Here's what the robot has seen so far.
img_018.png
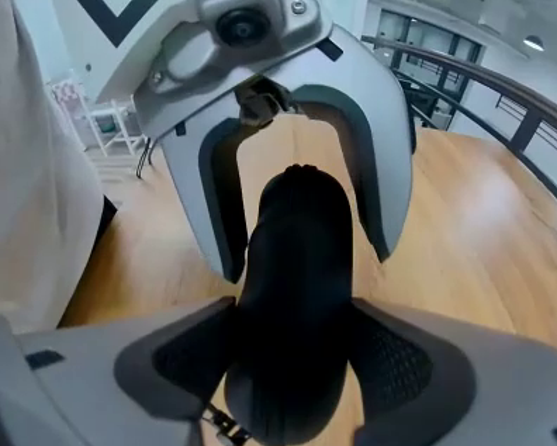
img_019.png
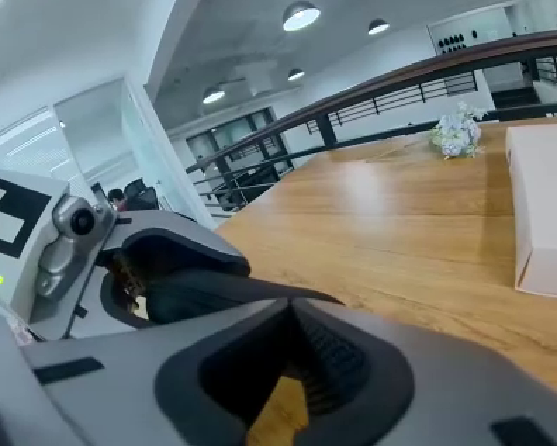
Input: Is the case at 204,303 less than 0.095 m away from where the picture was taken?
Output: No
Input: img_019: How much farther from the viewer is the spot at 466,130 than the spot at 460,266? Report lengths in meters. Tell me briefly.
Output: About 0.141 m further away.
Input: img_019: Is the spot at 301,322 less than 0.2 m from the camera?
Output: Yes
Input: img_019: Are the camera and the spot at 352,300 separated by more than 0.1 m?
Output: Yes
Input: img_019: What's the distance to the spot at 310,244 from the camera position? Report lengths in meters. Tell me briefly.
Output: Its depth is about 0.366 m.
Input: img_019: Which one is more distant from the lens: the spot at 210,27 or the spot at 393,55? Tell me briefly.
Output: The spot at 393,55, it's more distant.
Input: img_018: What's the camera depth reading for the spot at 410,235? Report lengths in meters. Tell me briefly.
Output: The depth is 0.259 m.
